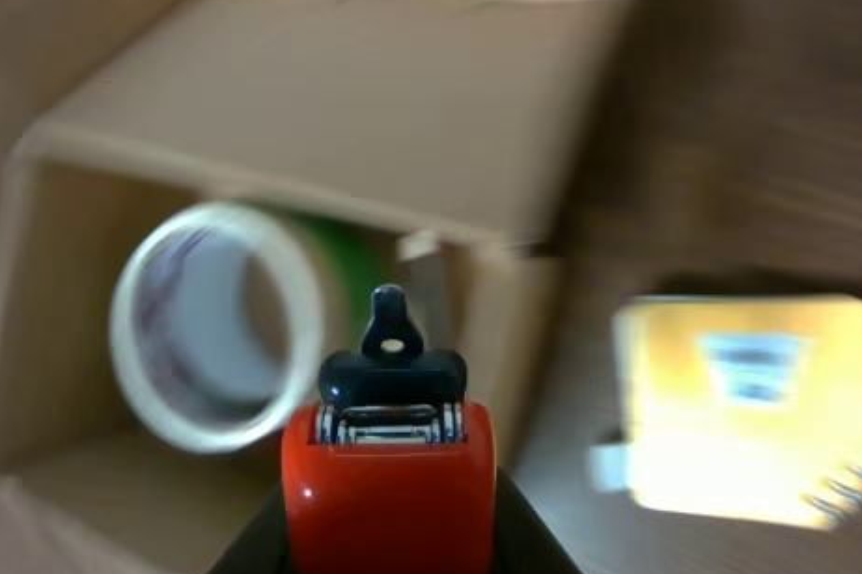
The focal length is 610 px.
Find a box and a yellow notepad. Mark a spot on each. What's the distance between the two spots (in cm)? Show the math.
Box: pixel (370, 107), depth ≈ 21.9 cm
Yellow notepad: pixel (760, 377), depth ≈ 21.3 cm
Difference in the image plane ≈ 16.9 cm
Depth difference = 21.9 - 21.3 = 0.6 cm
Total distance = √(difference in the image plane² + depth difference²) = √(16.9² + 0.6²) = 16.9 cm
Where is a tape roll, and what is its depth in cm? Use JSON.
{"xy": [213, 394], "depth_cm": 25.4}
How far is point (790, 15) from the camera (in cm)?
22.2
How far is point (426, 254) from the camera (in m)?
0.27
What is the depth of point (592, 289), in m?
0.25
